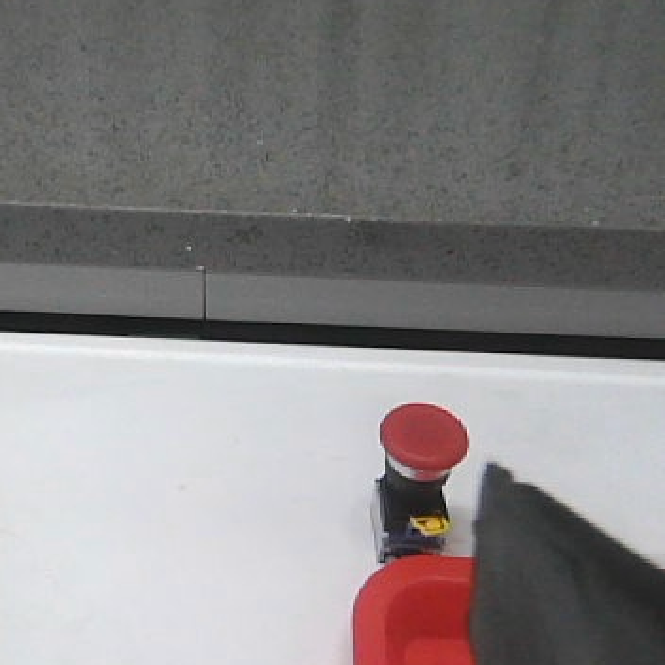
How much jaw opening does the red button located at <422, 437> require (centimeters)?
3.7 cm
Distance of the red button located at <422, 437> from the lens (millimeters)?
408 mm
